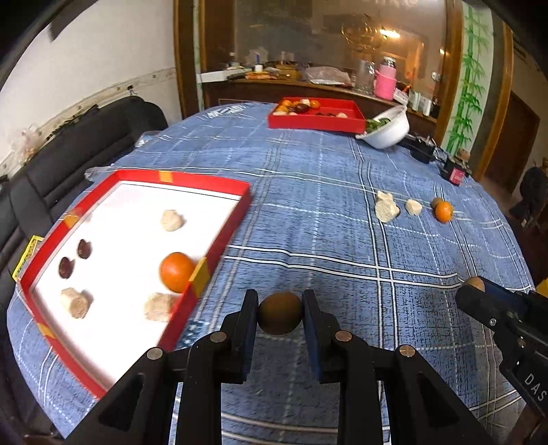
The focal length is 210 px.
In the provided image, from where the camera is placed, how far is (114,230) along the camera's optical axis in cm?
21.4

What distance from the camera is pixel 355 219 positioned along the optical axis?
0.799 ft

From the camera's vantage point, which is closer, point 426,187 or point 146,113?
point 426,187

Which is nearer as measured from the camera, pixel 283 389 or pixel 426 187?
pixel 283 389

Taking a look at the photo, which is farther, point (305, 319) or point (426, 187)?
point (426, 187)

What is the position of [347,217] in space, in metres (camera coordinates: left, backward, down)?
(-0.087, -0.243, -0.030)

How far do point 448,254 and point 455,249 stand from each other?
2.6 centimetres

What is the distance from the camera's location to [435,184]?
29.8 centimetres

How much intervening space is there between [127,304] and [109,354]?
0.052 meters

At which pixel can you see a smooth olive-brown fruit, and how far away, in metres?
[280,312], 0.105 metres

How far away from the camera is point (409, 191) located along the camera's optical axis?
0.977 feet

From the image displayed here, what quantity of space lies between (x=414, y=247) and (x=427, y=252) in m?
0.021

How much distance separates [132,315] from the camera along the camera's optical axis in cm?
14.7

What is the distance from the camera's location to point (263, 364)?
13.5 centimetres

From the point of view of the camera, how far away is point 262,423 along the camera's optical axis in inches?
4.08

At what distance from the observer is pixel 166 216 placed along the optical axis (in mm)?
210

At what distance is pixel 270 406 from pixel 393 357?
0.096m

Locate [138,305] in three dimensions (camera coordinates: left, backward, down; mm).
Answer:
(123, -155, 56)
